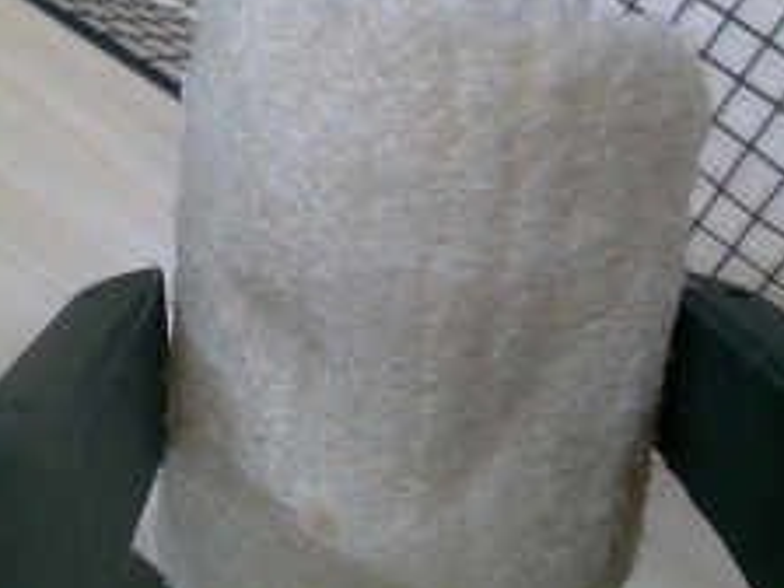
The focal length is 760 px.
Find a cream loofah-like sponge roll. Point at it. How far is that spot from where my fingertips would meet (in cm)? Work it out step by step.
Where the fingertips would meet: pixel (398, 316), depth ≈ 11.2 cm
Cream loofah-like sponge roll: pixel (421, 313), depth ≈ 7.1 cm
Ahead = object depth - fingertip depth = 7.1 - 11.2 = -4.1 cm
Right of the fingertips ≈ -0.1 cm
Down from the fingertips ≈ -0.3 cm
Total distance = sqrt(ahead^2 + right^2 + down^2) = sqrt((-4.1)^2 + (-0.1)^2 + (-0.3)^2) = 4.1 cm
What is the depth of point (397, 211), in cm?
6.9
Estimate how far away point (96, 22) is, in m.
0.198
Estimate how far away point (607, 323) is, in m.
0.077
